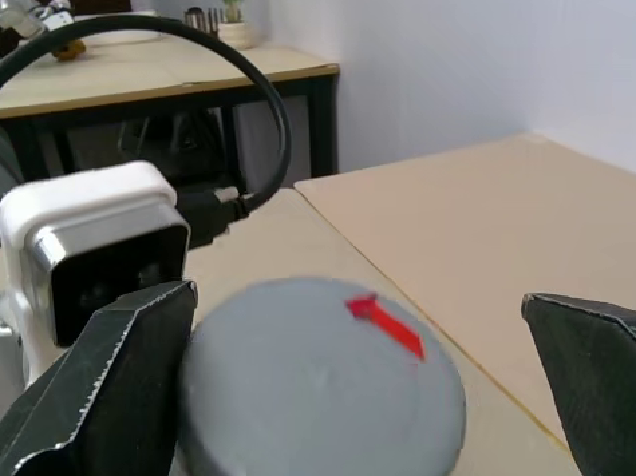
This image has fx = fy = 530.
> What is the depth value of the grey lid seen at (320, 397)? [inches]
3.2 in from the camera.
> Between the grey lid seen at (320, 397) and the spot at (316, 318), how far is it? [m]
About 0.016 m apart.
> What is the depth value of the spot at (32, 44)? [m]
Roughly 0.177 m from the viewpoint.
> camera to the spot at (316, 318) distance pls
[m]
It's about 0.094 m away.
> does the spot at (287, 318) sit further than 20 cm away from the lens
No
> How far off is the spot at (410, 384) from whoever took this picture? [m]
Its depth is about 0.085 m.
